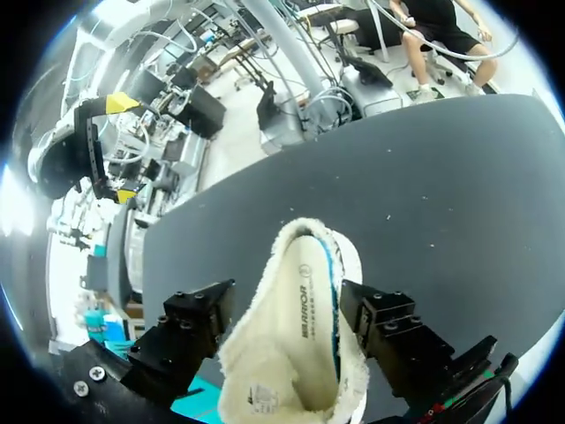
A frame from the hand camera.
Query: What's the distance from my viewpoint to the surface at (367,209)? Report lengths in centimetres.
Result: Close to 17.8 cm.
Query: Estimate the distance from the camera to the surface at (175,302). Report lengths in centimetres.
Result: Looks like 6.3 cm.
Query: Nearer to camera: the surface at (201,135), or the surface at (409,140)?
Result: Pretty sure it's the surface at (409,140).
Query: Roughly how far is the surface at (409,140) from the surface at (175,302) in the actual scene? Report lengths in centimetres.
Result: About 25.1 cm.
Query: Looking at this photo, what's the depth of the surface at (350,320)? Report lengths in centimetres.
Result: About 8.5 cm from the camera.
Query: How far does the surface at (367,209) sit from the surface at (350,320)? Report lengths in centimetres.
Result: That's roughly 12.2 cm.
Query: Which one is farther, camera-wise: the surface at (361,209) or the surface at (188,94)?
Result: It would be the surface at (188,94).
